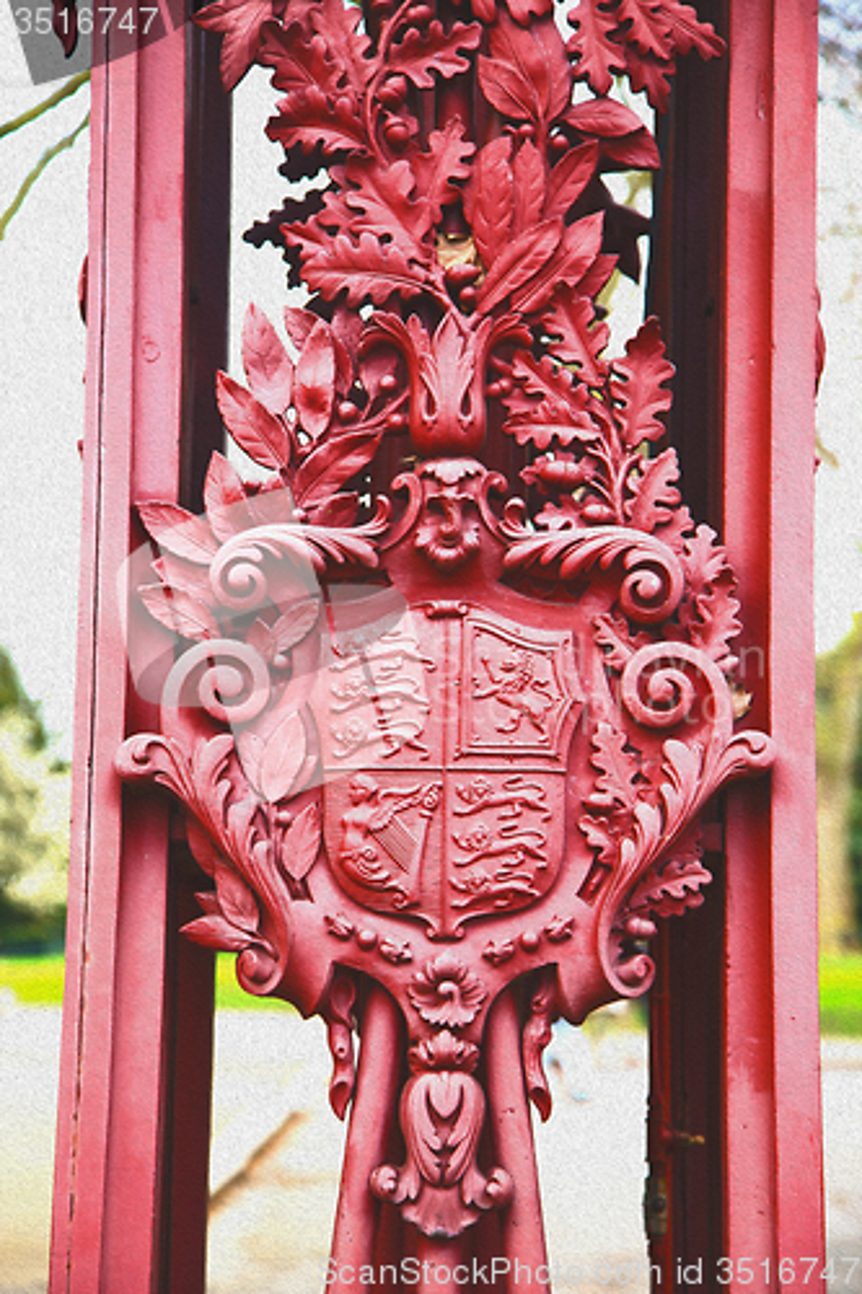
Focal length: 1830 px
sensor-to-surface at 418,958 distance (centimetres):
164
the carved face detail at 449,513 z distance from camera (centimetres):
169
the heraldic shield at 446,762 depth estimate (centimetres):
167
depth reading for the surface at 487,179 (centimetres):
172
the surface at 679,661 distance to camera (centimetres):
170
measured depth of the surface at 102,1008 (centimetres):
165
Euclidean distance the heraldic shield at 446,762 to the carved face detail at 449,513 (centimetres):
23
